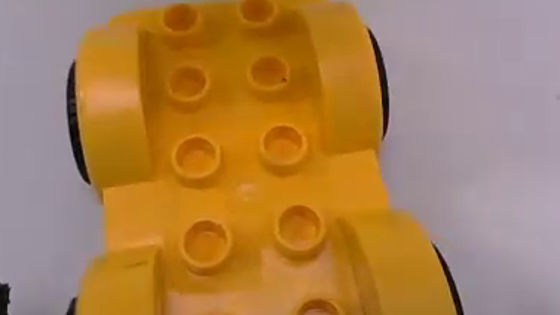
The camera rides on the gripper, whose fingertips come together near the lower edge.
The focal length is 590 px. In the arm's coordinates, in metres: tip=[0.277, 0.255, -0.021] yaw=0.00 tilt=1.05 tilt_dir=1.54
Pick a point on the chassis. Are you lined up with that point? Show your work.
Chassis: pixel (247, 189)
Where the gripper would land, going straight down: (292, 306)
Offset right in the picture ~ -0.008 m
Offset up in the picture ~ 0.020 m
Picture right, in the arm's axes = (cos(yaw), sin(yaw)) = (cos(0.00), sin(0.00)) = (1.000, 0.000)
Picture up, in the arm's axes = (-sin(yaw), cos(yaw)) = (0.000, 1.000)
Move = offset right * picture right + offset up * picture up = -0.008 * (1.000, 0.000) + 0.020 * (0.000, 1.000) = (-0.008, 0.020) m
New position = tip + move = (0.277, 0.255) + (-0.008, 0.020) = (0.269, 0.275) m
Length of the move = sqrt((-0.008)**2 + 0.020**2) = 0.022 m
Lined up (within 0.02 m)? 0.022 >= 0.02, so no
